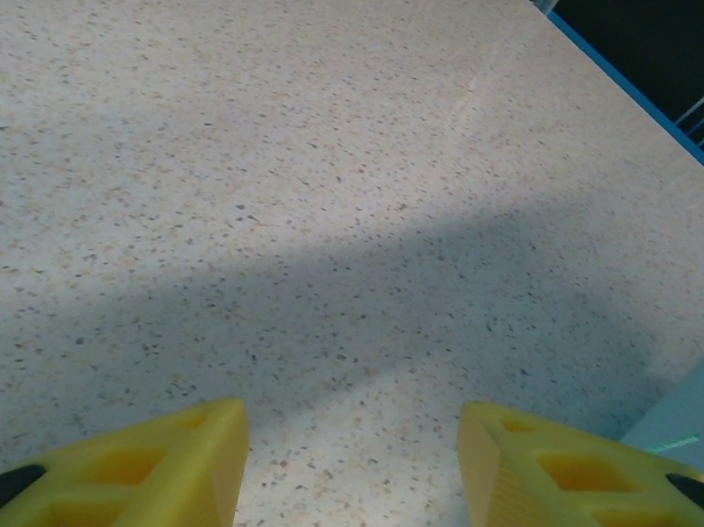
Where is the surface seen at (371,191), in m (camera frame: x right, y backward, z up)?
(0.013, -0.307, 0.049)

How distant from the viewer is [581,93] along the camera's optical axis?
49.3cm

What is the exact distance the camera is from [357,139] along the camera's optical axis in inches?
13.08

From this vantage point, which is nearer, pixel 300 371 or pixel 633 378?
pixel 300 371

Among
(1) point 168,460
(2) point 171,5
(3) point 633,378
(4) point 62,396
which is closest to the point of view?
(1) point 168,460

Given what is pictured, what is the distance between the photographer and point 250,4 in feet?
1.259

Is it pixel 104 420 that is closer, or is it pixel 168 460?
pixel 168 460

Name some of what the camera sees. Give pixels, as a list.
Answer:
- box [690, 421]

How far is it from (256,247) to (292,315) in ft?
0.150

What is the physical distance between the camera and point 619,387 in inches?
11.20

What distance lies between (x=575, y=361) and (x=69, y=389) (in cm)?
27.6

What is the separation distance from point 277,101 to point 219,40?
75 millimetres

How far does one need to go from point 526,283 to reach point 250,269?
0.184 metres

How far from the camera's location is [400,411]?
0.230 meters

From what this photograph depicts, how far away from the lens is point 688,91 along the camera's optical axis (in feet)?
1.730

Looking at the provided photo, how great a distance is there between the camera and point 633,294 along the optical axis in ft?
1.107

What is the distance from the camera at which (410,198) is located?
1.037 ft

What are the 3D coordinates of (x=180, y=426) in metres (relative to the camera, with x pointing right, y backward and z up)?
(-0.029, -0.077, -0.028)
